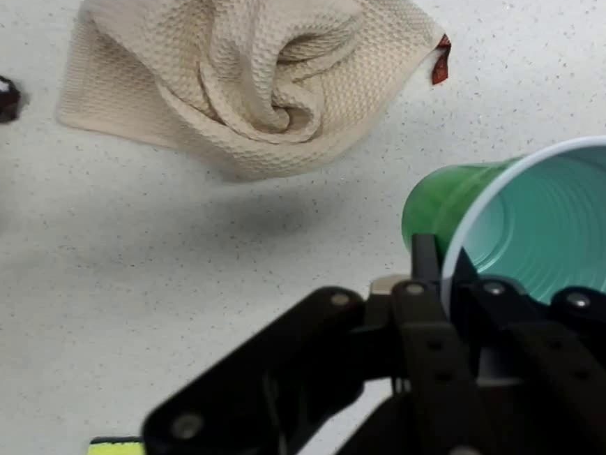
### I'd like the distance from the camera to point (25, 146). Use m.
0.410 metres.

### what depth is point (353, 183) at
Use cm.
41.9 centimetres.

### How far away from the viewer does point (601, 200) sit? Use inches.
7.7 inches.

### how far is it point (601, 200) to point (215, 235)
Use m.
0.311 metres.

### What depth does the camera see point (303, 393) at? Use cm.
10.7 centimetres.

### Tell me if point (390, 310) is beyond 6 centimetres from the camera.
Yes.

